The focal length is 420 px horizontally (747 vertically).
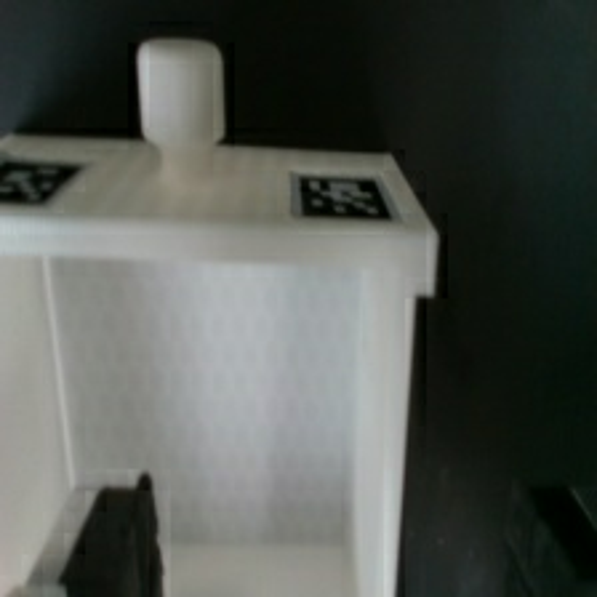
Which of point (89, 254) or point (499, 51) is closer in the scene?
point (89, 254)

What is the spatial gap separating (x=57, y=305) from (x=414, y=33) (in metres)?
0.12

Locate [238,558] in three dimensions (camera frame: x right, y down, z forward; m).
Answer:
(-0.023, 0.052, 0.149)

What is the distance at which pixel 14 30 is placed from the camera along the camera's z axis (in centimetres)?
11.8

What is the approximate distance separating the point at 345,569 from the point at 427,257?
8.6 centimetres

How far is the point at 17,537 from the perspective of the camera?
11.5 centimetres

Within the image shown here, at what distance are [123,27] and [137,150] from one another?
0.02 m

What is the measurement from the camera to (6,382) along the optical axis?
0.11 meters

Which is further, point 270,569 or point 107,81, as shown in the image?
point 270,569

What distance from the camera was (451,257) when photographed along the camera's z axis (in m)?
0.14

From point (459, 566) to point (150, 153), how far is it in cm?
13.8

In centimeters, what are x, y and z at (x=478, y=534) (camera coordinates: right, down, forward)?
(6.6, 5.1, 15.9)

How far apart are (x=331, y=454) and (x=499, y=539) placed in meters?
0.07

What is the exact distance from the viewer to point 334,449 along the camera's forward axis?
5.81 inches

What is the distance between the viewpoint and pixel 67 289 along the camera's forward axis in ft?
0.43

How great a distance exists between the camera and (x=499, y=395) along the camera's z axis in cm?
14.7

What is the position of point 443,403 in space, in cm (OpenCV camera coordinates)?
(4.9, 2.2, 14.7)

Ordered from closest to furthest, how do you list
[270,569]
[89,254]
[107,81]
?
[89,254], [107,81], [270,569]

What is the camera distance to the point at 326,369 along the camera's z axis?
141 mm

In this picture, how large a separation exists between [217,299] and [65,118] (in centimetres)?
5.3

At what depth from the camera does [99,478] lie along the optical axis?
0.15 m

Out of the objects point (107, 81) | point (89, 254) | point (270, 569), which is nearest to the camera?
point (89, 254)

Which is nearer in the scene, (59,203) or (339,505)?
(59,203)
